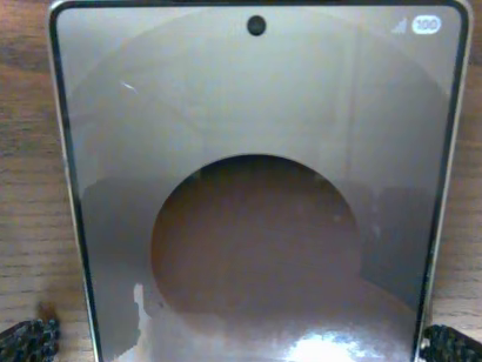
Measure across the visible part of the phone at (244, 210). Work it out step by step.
Physical size ≈ 7.7 cm
Edges: (73, 210), (442, 210)
Apparent size = 442 − 73 = 369 px
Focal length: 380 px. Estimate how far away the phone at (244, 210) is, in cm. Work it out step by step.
Depth = focal length × physical size / apparent size = 380 × 7.7 / 369 = 7.9 cm
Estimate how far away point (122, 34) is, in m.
0.069
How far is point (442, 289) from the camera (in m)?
0.097
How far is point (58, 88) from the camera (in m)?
0.072
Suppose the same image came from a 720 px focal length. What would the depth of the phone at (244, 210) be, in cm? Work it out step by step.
Depth = focal length × physical size / apparent size = 720 × 7.7 / 369 = 15.0 cm
